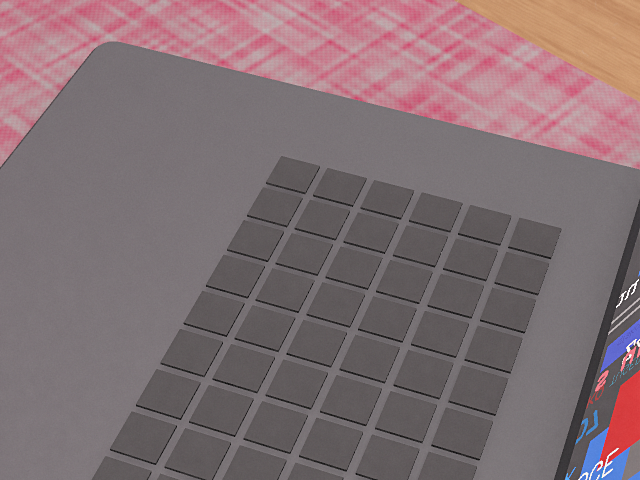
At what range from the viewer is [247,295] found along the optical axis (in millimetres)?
495

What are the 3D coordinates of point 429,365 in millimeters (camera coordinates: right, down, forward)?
(37, 42, 474)

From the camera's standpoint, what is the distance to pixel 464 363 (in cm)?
47.6

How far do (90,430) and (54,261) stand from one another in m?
0.078

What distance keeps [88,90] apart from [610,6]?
1.492 meters

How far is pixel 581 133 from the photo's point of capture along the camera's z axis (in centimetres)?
57.8

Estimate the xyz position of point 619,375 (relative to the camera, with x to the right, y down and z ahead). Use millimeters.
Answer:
(93, 42, 441)

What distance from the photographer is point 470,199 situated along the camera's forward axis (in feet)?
1.747

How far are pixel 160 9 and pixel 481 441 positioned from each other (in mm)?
277

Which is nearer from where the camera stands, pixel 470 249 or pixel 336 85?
pixel 470 249

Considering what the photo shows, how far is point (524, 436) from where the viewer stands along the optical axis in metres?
0.455

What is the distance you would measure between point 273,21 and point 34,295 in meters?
0.195

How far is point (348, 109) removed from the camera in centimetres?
56.9

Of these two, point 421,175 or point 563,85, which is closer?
point 421,175

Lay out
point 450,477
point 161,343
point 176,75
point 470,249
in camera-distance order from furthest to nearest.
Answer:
point 176,75 > point 470,249 > point 161,343 > point 450,477

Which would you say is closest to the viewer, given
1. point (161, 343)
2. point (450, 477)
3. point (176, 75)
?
point (450, 477)

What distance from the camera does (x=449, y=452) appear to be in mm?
450

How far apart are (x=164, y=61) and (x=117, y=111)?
0.036 m

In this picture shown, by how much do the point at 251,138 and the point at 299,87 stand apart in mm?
37

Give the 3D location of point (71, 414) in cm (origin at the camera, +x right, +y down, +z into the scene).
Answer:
(-8.1, 5.7, 45.9)

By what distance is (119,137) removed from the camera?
0.555 metres

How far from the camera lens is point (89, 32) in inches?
24.49

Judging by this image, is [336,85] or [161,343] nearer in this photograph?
[161,343]
